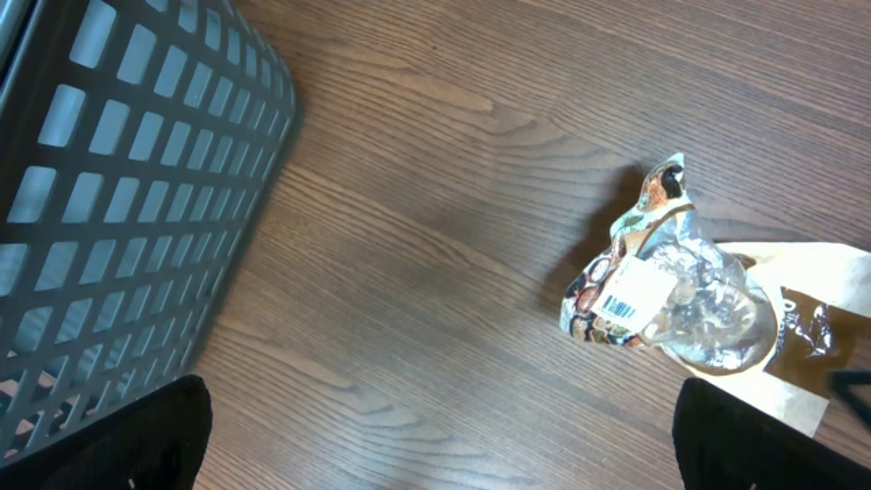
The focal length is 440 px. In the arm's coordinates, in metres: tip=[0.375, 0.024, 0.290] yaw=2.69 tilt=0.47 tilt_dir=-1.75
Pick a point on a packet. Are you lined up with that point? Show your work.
Packet: pixel (754, 317)
Where the gripper would land: (481, 283)
Error right in the picture ≈ 0.211 m
Error up in the picture ≈ -0.020 m
Picture right, in the arm's axes = (cos(yaw), sin(yaw)) = (cos(2.69), sin(2.69)) = (-0.900, 0.436)
Picture up, in the arm's axes = (-sin(yaw), cos(yaw)) = (-0.436, -0.900)
Move = error right * picture right + error up * picture up = 0.211 * (-0.900, 0.436) + (-0.020) * (-0.436, -0.900) = (-0.181, 0.110) m
Target = tip + move = (0.375, 0.024) + (-0.181, 0.110) = (0.194, 0.134) m
Distance to move = sqrt((-0.181)^2 + 0.110^2) = 0.212 m
Lined up (within 0.02 m)? 0.212 >= 0.02, so no
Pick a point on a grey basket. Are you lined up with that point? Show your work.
Grey basket: pixel (153, 110)
Where the gripper would land: (481, 283)
Error right in the picture ≈ -0.172 m
Error up in the picture ≈ 0.104 m
Picture right, in the arm's axes = (cos(yaw), sin(yaw)) = (cos(2.69), sin(2.69)) = (-0.900, 0.436)
Picture up, in the arm's axes = (-sin(yaw), cos(yaw)) = (-0.436, -0.900)
Move = error right * picture right + error up * picture up = -0.172 * (-0.900, 0.436) + 0.104 * (-0.436, -0.900) = (0.109, -0.169) m
Target = tip + move = (0.375, 0.024) + (0.109, -0.169) = (0.484, -0.145) m
Distance to move = sqrt(0.109^2 + (-0.169)^2) = 0.201 m
Lined up (within 0.02 m)? 0.201 >= 0.02, so no
